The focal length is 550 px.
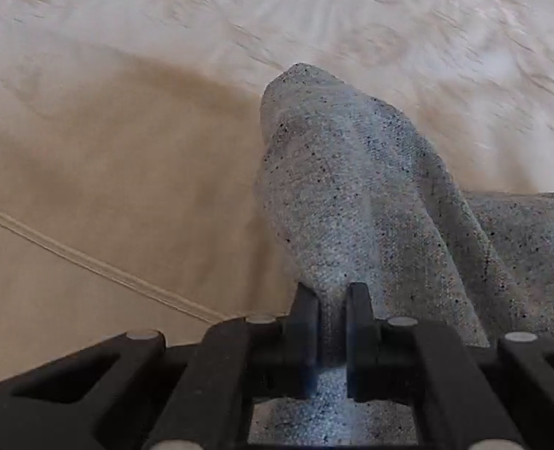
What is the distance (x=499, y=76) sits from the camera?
1.253 ft

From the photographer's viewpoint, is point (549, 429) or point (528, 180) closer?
point (549, 429)

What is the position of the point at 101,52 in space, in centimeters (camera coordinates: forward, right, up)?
(35.7, -12.6, 11.7)

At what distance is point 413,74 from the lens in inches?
14.79

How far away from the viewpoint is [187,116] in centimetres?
33.8

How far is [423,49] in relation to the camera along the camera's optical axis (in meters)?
0.39

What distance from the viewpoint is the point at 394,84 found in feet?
1.21

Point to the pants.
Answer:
(553, 247)

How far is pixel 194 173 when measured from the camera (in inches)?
12.57

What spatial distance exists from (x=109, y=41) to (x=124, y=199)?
13.3 centimetres

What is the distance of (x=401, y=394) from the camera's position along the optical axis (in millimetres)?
107

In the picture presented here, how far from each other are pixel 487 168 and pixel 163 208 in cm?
20.7

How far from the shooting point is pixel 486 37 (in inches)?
15.79

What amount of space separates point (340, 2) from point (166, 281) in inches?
10.36

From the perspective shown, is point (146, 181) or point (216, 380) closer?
point (216, 380)

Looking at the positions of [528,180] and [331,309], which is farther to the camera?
[528,180]

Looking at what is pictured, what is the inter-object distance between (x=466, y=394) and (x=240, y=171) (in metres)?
0.26

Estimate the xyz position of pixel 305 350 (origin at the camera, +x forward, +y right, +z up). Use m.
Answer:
(0.108, 0.005, -0.025)
